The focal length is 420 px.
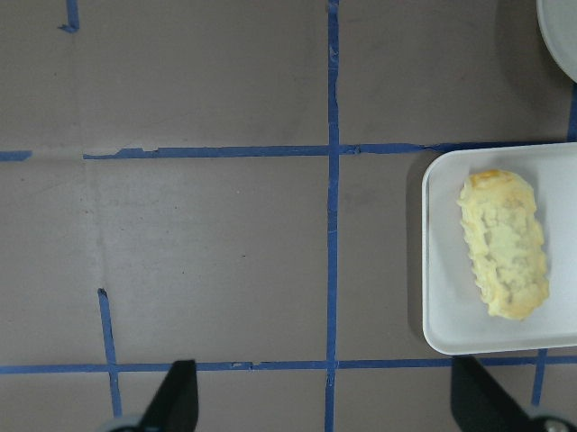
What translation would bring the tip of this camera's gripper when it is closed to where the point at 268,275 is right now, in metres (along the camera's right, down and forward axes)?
(-0.035, 0.006, 0.288)

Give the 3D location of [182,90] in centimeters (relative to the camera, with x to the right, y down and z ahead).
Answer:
(-10.4, -12.2, 40.5)

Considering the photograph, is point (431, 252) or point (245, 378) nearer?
point (431, 252)

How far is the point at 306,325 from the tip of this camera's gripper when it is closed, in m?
0.307

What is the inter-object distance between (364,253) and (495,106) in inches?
7.62

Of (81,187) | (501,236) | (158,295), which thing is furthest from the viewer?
(158,295)

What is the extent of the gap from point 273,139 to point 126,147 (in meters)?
0.146

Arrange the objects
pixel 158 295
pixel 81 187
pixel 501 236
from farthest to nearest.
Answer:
pixel 158 295 → pixel 81 187 → pixel 501 236

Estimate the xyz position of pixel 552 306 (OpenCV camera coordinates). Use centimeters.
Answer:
(28.5, 9.9, 45.4)

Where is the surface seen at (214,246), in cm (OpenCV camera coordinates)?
(-8.0, 3.2, 44.0)

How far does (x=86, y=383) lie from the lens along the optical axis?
0.477 meters

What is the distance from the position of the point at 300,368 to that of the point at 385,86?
315 millimetres

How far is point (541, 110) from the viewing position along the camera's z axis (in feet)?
1.345

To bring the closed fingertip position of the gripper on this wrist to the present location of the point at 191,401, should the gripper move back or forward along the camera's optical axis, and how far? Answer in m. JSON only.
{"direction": "back", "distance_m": 0.023}

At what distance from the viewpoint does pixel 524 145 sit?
418 mm

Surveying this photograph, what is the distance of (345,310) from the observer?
18.00 inches

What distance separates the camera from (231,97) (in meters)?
0.407

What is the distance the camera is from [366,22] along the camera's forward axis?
15.42 inches

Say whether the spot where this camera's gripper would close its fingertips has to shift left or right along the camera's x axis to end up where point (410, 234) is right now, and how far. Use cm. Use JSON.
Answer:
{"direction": "right", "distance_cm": 11.4}

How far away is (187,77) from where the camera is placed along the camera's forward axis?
402 mm

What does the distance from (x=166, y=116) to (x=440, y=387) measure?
0.421m

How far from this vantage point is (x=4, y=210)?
1.414 feet

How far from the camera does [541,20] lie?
37.6cm

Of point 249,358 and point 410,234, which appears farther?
point 249,358

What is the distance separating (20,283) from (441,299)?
453 millimetres

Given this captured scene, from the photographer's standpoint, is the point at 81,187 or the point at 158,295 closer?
the point at 81,187

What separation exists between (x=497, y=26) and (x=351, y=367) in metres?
0.380
